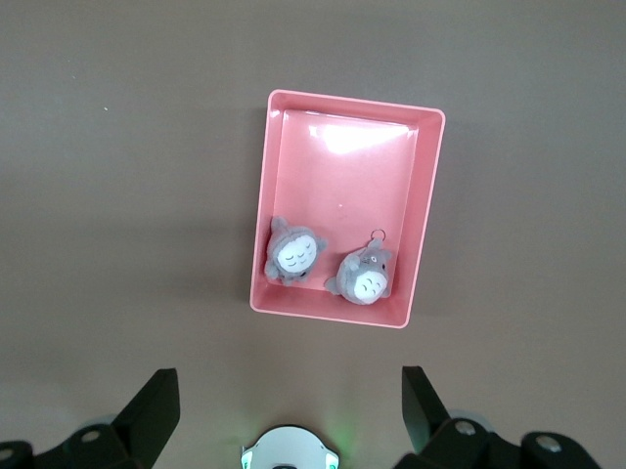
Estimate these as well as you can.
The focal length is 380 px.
How wide is the grey plush toy near <294, 248>, so I know how far to open the claw? Round it.
-> 3 inches
Quick one: depth of the pink bin?
[A] 12 inches [B] 24 inches
-> B
I want to know how far the grey plush toy near <294, 248> is from the camera.
[A] 45 inches [B] 23 inches [C] 6 inches [D] 12 inches
-> B
How far are the grey plush toy near <294, 248> and the pink bin near <350, 163> from each other?
[A] 7 inches [B] 12 inches
-> A
